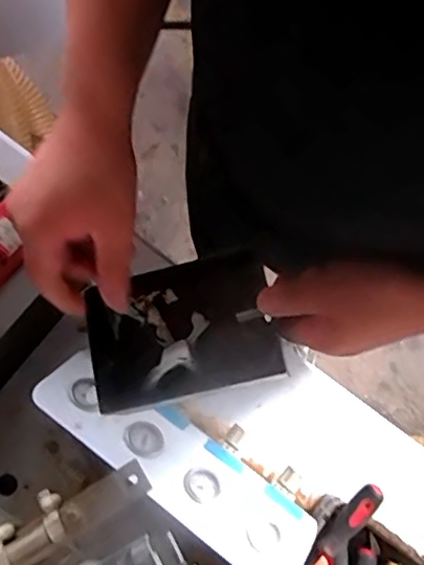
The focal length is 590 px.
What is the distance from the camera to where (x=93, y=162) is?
15.86 inches

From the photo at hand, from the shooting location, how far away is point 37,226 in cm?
39.8

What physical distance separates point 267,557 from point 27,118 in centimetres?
117.3

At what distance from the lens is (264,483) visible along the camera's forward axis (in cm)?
75.4

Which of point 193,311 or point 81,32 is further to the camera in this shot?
point 193,311

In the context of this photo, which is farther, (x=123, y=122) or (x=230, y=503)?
(x=230, y=503)

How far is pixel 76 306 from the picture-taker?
441 millimetres

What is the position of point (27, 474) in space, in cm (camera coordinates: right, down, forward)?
(-26.3, 27.4, 85.6)

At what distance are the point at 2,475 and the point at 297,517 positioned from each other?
0.421 meters

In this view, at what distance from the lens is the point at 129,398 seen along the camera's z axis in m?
0.485

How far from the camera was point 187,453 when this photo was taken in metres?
0.730

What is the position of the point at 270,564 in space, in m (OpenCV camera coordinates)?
(0.067, 0.322, 0.680)

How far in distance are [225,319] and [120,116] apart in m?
0.196

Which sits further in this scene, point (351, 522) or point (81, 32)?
point (351, 522)

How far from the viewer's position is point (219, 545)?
0.682 m

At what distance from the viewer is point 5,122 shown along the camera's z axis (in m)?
1.415

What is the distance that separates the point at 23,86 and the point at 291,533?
1.170m

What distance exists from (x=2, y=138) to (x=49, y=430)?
530 millimetres

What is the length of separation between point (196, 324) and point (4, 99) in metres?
1.090

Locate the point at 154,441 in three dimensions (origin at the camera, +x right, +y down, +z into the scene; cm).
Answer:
(-7.0, 19.2, 72.3)

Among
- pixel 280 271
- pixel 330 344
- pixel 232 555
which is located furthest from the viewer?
pixel 232 555

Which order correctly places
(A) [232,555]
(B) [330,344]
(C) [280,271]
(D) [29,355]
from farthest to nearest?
(D) [29,355]
(A) [232,555]
(C) [280,271]
(B) [330,344]

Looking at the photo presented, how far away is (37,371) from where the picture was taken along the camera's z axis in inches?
34.04
